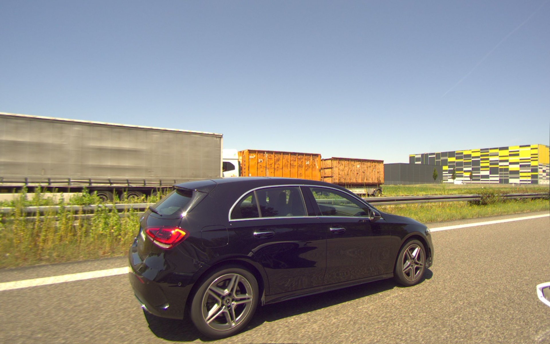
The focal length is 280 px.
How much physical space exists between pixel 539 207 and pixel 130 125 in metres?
21.6

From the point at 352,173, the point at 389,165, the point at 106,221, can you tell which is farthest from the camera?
the point at 389,165

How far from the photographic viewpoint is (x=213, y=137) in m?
15.9

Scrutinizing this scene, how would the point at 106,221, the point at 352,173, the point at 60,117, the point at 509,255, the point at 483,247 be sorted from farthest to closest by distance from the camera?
the point at 352,173 > the point at 60,117 > the point at 483,247 > the point at 509,255 > the point at 106,221

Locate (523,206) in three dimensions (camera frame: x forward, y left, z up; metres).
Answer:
(14.82, -12.96, -1.63)

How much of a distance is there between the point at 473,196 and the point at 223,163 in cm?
1342

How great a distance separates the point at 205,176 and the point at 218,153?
150cm

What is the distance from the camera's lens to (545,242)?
6731 mm

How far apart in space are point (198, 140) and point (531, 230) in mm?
14245

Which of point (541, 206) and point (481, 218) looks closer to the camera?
point (481, 218)

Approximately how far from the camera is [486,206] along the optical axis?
13.1 metres

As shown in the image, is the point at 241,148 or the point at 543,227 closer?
the point at 543,227

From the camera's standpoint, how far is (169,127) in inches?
580

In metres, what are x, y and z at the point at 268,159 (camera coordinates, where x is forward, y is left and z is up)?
(22.31, 0.67, 1.13)

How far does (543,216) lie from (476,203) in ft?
10.6

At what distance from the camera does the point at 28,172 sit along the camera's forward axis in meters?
11.8

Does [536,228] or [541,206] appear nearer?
[536,228]

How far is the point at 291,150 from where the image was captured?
76.5 ft

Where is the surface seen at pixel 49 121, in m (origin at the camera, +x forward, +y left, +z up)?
(12.24, 9.90, 2.21)

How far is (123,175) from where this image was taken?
13580mm

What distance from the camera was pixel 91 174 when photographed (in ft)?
42.7

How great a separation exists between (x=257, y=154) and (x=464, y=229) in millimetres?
16544

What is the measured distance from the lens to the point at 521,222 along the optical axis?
9.58 meters
